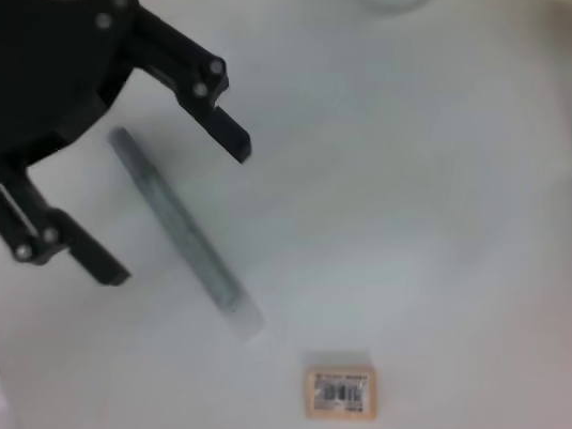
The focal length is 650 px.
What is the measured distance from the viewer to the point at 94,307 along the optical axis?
1.107 feet

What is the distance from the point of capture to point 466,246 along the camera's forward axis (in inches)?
12.22

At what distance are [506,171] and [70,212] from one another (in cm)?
22.7

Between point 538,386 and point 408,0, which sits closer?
point 538,386

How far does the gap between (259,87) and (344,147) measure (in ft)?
0.192

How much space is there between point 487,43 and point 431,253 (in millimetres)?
113

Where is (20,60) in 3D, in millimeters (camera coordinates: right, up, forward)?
(-82, 48, 203)

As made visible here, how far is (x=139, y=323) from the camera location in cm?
33.1

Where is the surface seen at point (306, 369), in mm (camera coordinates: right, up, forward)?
(10, -74, 312)

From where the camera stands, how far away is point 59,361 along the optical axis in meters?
0.334

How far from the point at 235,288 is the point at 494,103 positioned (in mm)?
159

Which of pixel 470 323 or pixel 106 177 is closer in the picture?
pixel 470 323

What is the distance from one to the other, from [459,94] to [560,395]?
0.151 m

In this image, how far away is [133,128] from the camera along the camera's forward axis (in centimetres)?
35.7

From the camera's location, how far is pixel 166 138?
0.352 metres

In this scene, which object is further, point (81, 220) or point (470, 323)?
point (81, 220)

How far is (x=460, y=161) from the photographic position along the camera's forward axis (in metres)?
0.320

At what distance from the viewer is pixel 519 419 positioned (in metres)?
0.290

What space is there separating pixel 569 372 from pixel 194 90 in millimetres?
206

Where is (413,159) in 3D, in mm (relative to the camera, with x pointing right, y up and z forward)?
(64, 28, 325)

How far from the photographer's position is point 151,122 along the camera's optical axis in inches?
14.02
